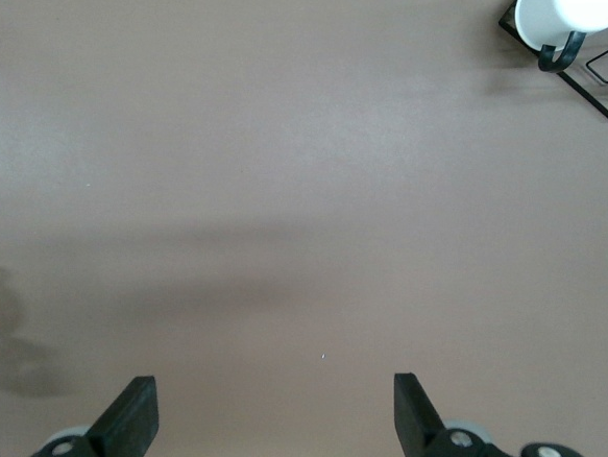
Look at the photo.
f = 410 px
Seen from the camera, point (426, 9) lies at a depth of 56 centimeters.
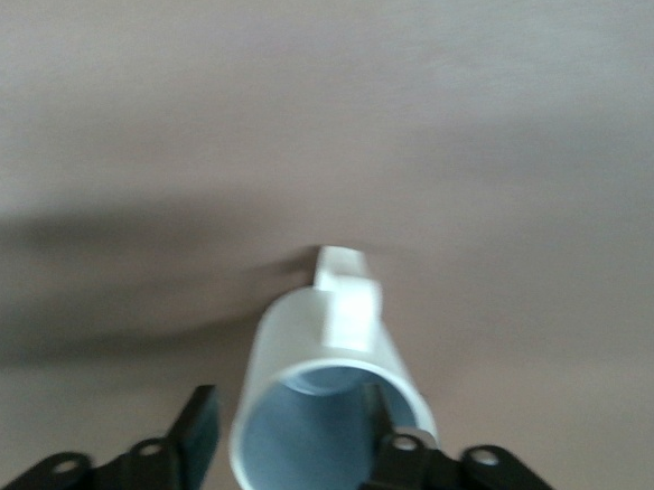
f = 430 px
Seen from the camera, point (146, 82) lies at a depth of 22 centimeters.
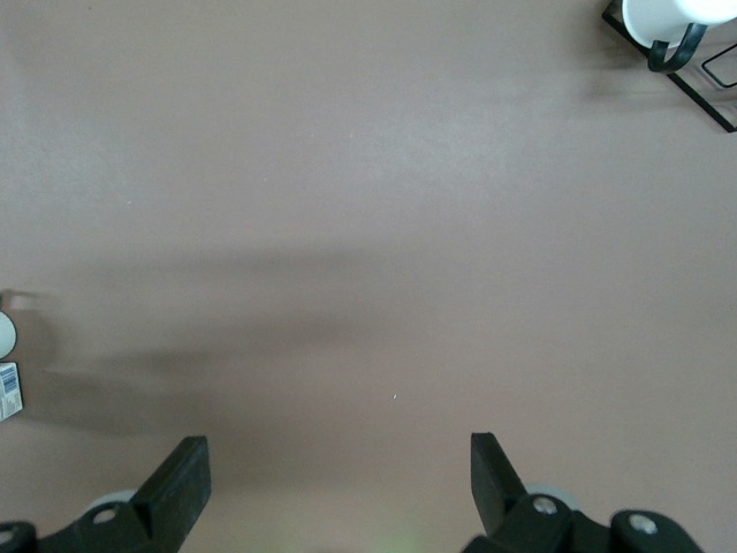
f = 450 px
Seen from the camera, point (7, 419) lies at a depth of 64 centimeters.
